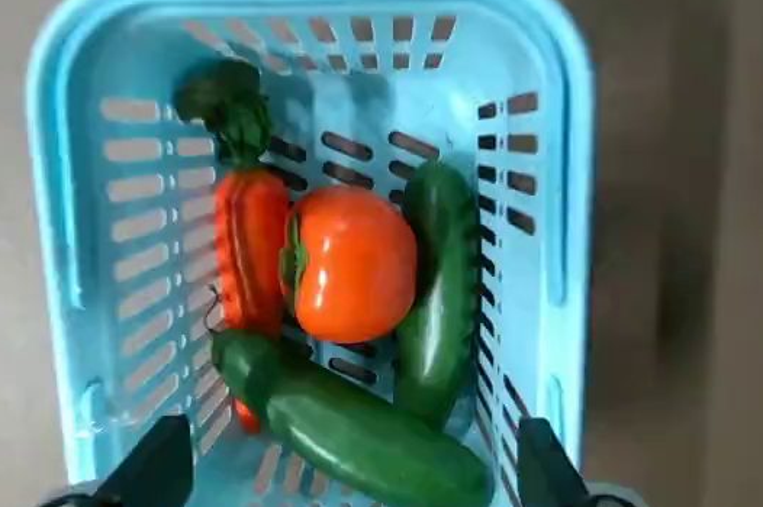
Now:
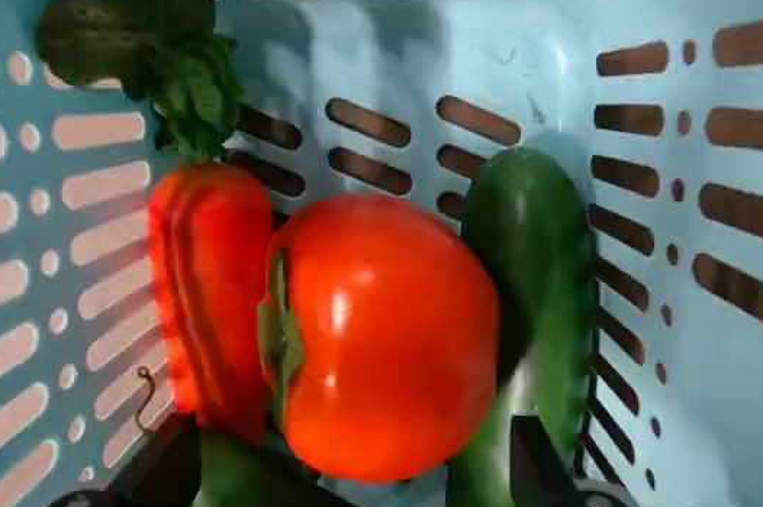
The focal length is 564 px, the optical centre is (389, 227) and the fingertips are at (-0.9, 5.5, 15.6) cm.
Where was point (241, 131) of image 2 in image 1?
[269, 150]
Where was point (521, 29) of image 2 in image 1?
[437, 91]
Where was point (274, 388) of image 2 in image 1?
[288, 296]
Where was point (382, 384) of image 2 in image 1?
[350, 283]
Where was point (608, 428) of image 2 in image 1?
[487, 325]
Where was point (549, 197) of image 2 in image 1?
[450, 188]
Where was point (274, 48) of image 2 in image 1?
[291, 102]
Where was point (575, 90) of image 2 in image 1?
[468, 127]
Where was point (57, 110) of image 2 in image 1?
[179, 135]
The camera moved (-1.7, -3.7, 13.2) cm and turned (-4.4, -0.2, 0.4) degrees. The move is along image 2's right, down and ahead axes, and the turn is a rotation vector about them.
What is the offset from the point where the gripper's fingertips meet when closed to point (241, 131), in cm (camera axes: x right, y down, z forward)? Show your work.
In image 1: (269, 150)
Lens distortion: small
Corrected for the turn = (269, 150) rotated by (4.4, 0.2, -0.4) degrees = (269, 106)
Parallax in x = 269 − 241 = 28 px
Pixels from centre = 269 − 389 = -120 px
Depth = (focal length × move right − pixels from centre × move ahead) / parallax = (564 × (-1.7) − (-120) × 13.2) / 28 = (-958.8 − (-1584)) / 28 = 625.2 / 28 = 22.3 cm
Right of the camera = (x − centre x) × depth / focal length = (241 − 389) × 22.3 / 564 = -5.9 cm
Down from the camera = (y − centre y) × depth / focal length = (131 − 227) × 22.3 / 564 = -3.8 cm
Offset = (right, down, depth) − fingertips = (-5.9, -3.8, 22.3) − (-0.9, 5.5, 15.6) = (-5.0, -9.3, 6.7) cm
Between the fingers? no
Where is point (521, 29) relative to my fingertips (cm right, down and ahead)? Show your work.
In image 1: (437, 91)
Lens distortion: small
Corrected for the turn = (437, 91) rotated by (4.4, 0.2, -0.4) degrees = (439, 44)
Parallax in x = 439 − 521 = -82 px
Pixels from centre = 439 − 389 = 50 px
Depth = (focal length × move right − pixels from centre × move ahead) / parallax = (564 × (-1.7) − 50 × 13.2) / (-82) = (-958.8 − 660) / (-82) = -1618.8 / (-82) = 19.7 cm
Right of the camera = (x − centre x) × depth / focal length = (521 − 389) × 19.7 / 564 = 4.6 cm
Down from the camera = (y − centre y) × depth / focal length = (29 − 227) × 19.7 / 564 = -6.9 cm
Offset = (right, down, depth) − fingertips = (4.6, -6.9, 19.7) − (-0.9, 5.5, 15.6) = (5.5, -12.4, 4.1) cm
Between the fingers? no
